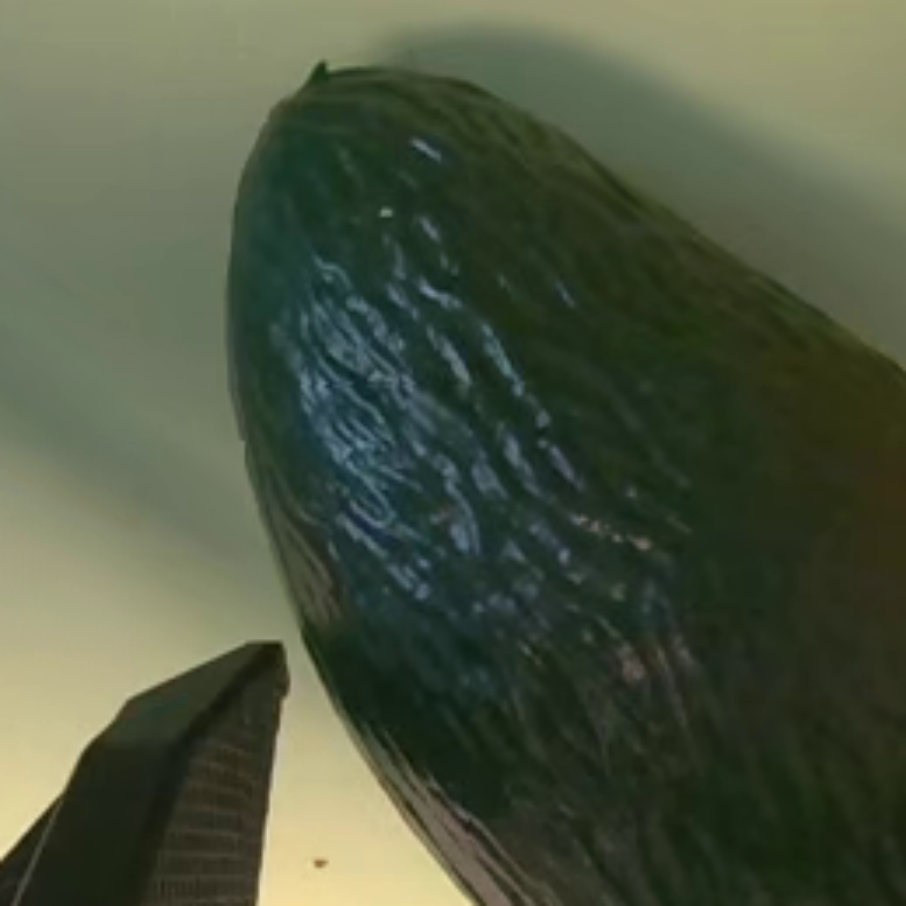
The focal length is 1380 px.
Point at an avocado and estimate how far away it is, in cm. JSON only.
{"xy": [694, 634], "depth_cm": 10.0}
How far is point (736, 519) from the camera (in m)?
0.10
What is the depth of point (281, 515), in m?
0.11
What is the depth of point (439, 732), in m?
0.11
